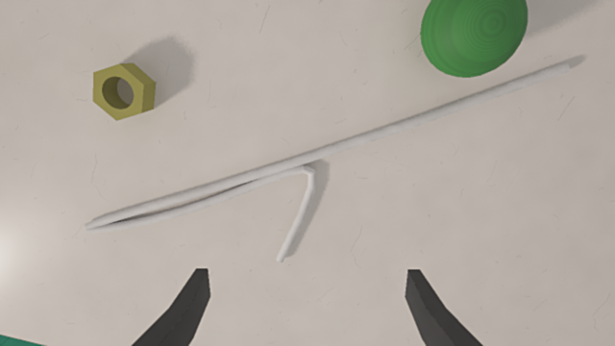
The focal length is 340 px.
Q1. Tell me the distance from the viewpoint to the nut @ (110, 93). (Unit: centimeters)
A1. Around 22.8 centimeters

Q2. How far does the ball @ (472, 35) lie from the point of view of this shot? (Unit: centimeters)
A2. Around 16.7 centimeters

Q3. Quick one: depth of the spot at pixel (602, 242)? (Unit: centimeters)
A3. Around 25.6 centimeters

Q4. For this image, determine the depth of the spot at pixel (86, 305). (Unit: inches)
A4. Around 11.8 inches

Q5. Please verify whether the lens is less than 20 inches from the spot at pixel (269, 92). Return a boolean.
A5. True

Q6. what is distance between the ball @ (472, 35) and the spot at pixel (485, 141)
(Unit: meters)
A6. Around 0.092 meters

